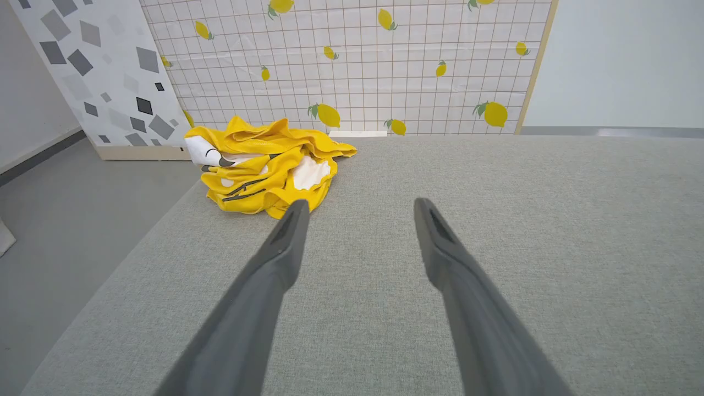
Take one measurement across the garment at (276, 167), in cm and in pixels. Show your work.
Actual size ≈ 18.4 cm
Edges: (191, 155), (332, 176)
Apparent size = √((332 − 191)² + (176 − 155)²) = 143 px
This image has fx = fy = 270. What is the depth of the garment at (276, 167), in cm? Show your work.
Distance = focal length × actual size / apparent size = 270 × 18.4 / 143 = 34.7 cm
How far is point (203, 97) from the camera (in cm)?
99.1
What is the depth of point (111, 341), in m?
0.224
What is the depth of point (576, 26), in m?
0.888
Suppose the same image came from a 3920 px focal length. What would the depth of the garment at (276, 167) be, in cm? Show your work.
Distance = focal length × actual size / apparent size = 3920 × 18.4 / 143 = 504.4 cm
